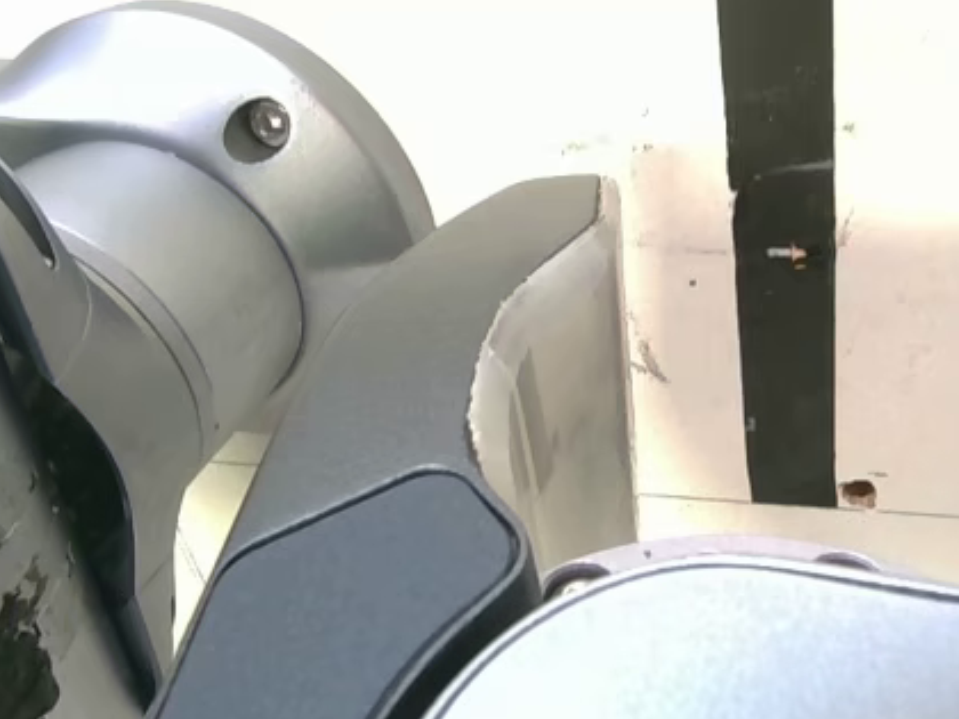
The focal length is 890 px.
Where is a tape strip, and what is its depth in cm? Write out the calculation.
Location: (777, 156)
Endpoints: (727, 154), (834, 152)
Size in pixels = sqrt((834 - 727)^2 + (154 - 152)^2) = 107 px
True size ≈ 2.0 cm
Depth = focal length * true size / size in pixels = 890 * 2.0 / 107 = 16.6 cm
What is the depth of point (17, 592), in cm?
11.9
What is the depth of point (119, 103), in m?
0.170
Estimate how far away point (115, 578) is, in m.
0.140
